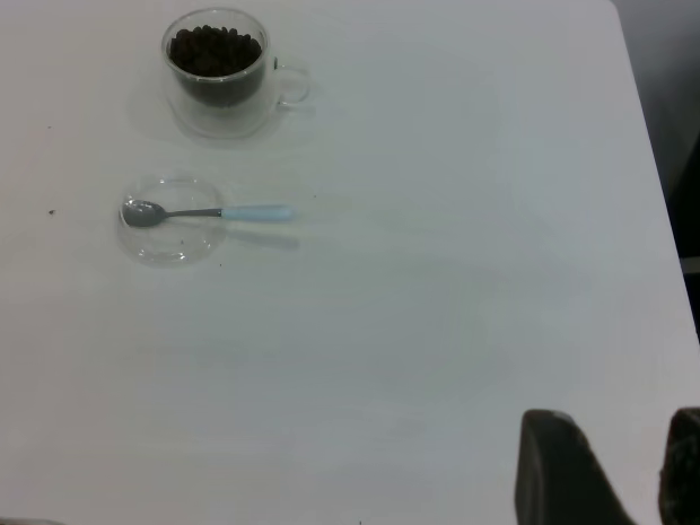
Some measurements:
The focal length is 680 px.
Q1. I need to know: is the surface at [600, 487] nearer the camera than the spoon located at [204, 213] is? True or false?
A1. true

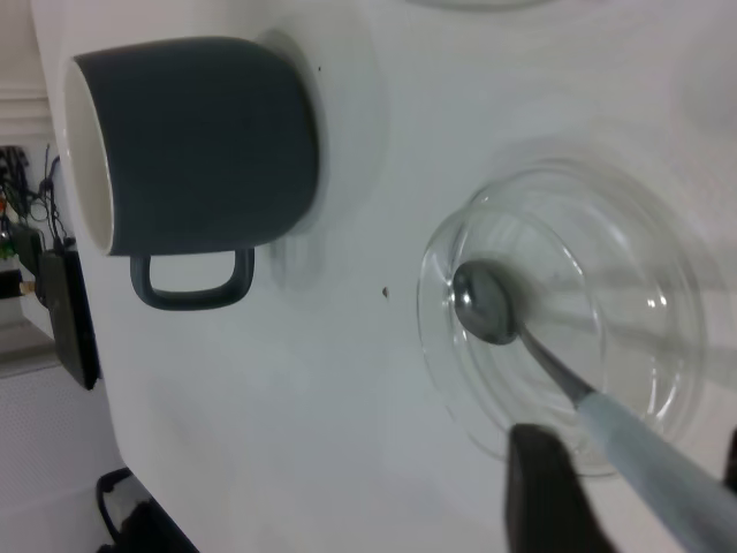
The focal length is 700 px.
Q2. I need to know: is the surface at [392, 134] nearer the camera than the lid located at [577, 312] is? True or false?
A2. false

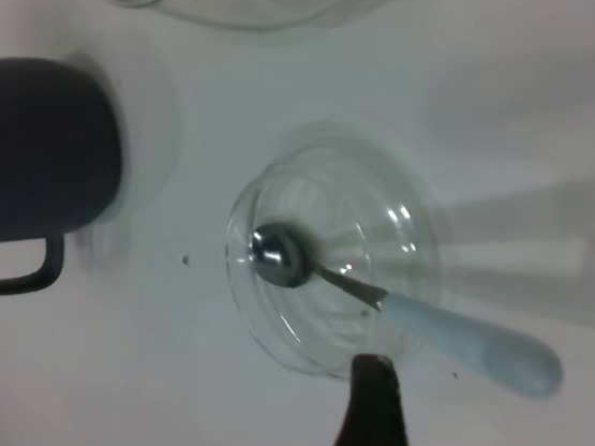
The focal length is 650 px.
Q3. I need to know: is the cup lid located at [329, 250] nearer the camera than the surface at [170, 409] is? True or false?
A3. true

